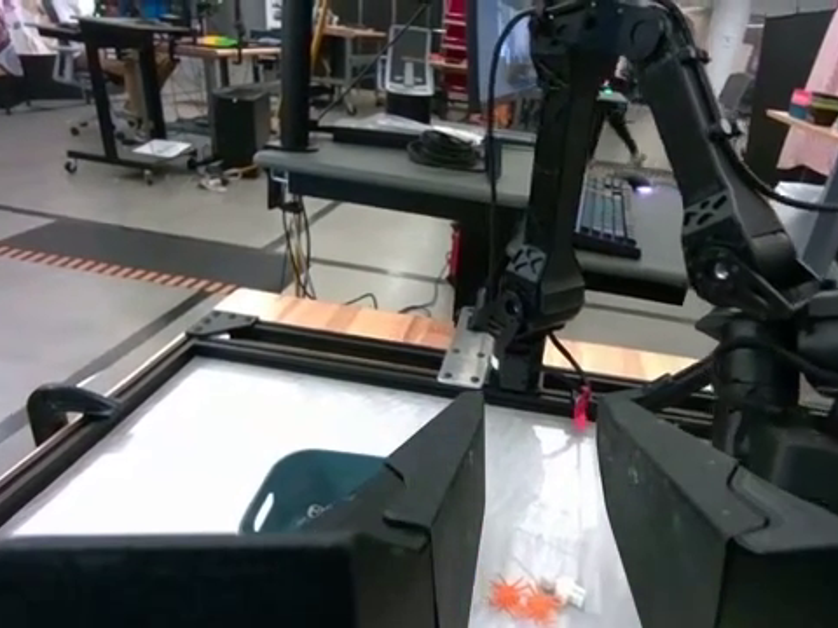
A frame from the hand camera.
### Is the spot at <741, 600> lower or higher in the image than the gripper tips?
Lower.

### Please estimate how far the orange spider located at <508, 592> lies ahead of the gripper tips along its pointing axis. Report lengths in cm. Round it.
22 cm.

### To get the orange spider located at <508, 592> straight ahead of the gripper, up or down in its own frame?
Down.

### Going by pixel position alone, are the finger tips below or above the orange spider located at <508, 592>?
Above.

